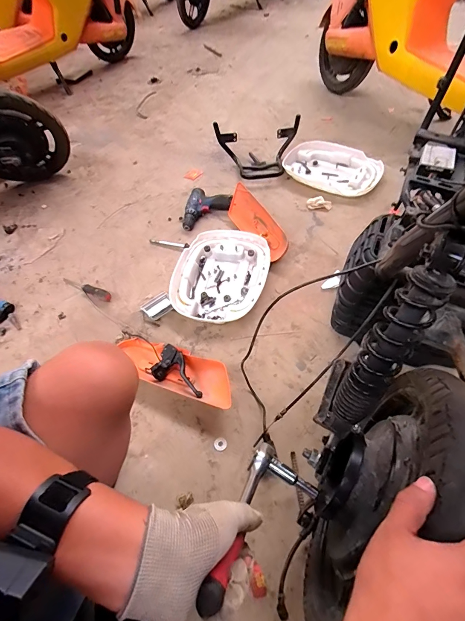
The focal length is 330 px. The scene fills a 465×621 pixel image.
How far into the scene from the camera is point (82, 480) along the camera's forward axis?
27.8 cm

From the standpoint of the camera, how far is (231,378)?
0.827 metres

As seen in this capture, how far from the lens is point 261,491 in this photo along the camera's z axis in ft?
2.182

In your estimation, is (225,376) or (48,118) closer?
(225,376)

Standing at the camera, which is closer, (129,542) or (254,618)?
(129,542)

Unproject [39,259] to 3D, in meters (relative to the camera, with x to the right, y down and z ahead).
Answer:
(-0.650, -0.171, 1.102)

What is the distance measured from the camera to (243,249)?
1063 mm

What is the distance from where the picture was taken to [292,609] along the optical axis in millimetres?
553

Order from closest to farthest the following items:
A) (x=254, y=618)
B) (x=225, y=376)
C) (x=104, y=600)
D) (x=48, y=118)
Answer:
(x=104, y=600), (x=254, y=618), (x=225, y=376), (x=48, y=118)

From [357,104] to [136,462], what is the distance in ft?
6.811

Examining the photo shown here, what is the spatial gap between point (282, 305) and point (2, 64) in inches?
66.13

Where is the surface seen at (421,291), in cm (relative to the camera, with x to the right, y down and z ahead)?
(18.2, -1.8, 31.5)

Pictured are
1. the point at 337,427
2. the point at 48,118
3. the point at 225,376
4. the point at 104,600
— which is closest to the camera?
the point at 104,600

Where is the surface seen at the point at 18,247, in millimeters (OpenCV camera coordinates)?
(-748, -221, 1141)

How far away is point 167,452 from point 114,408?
41.8 centimetres

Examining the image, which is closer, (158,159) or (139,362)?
(139,362)

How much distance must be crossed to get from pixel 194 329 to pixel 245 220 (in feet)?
1.575

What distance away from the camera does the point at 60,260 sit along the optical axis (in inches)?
42.75

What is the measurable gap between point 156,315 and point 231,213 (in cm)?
48.7

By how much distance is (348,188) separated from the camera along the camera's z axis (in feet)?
4.091

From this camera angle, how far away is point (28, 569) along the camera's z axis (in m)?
0.211

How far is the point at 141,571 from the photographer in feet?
0.780

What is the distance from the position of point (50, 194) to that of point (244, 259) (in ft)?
2.820
